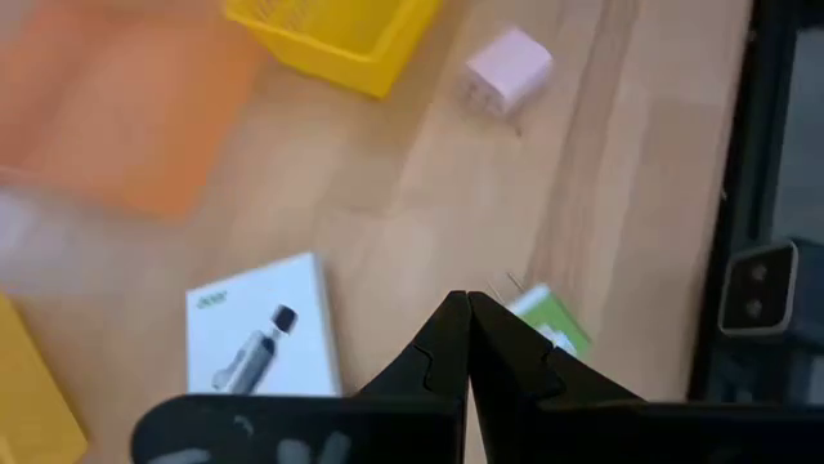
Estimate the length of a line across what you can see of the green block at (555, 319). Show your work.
Actual size ≈ 4.0 cm
Opposite edges: (522, 293), (588, 346)
Apparent size = √((588 - 522)² + (346 - 293)²) = 85 px
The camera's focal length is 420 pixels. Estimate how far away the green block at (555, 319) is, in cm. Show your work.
Depth = focal length · actual size / apparent size = 420 · 4.0 / 85 = 19.8 cm
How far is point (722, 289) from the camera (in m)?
0.225
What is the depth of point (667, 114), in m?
0.272
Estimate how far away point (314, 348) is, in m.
0.219
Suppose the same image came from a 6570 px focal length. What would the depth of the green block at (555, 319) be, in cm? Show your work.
Depth = focal length · actual size / apparent size = 6570 · 4.0 / 85 = 309.2 cm
